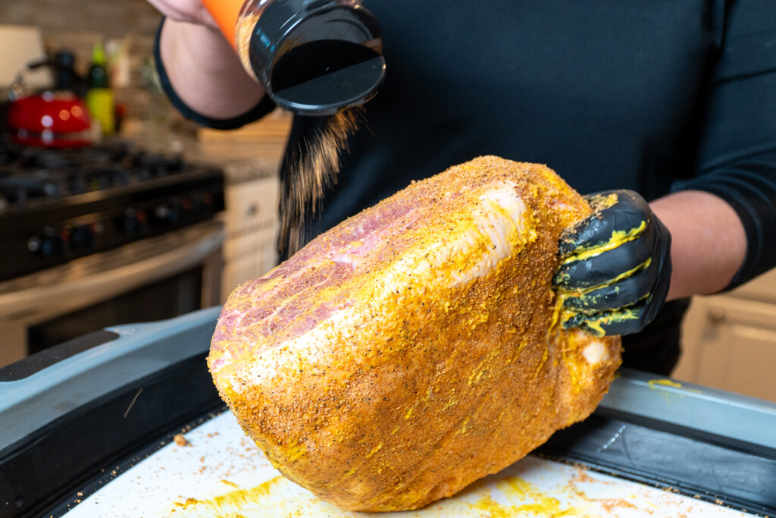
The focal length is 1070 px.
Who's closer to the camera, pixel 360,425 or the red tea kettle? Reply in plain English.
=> Of the two, pixel 360,425 and the red tea kettle, the one nearest the camera is pixel 360,425.
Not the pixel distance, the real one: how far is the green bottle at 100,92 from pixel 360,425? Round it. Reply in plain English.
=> The distance from the green bottle at 100,92 to pixel 360,425 is 1.8 metres.
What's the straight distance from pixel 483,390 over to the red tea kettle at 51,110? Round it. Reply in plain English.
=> The distance separating pixel 483,390 and the red tea kettle at 51,110 is roughly 1.5 metres.
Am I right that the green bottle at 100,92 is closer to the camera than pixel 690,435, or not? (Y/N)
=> N
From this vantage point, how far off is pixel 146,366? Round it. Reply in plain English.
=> The depth at pixel 146,366 is 1.4 metres.
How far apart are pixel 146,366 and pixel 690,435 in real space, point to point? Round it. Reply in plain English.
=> The segment joining pixel 146,366 and pixel 690,435 has a length of 0.7 metres.
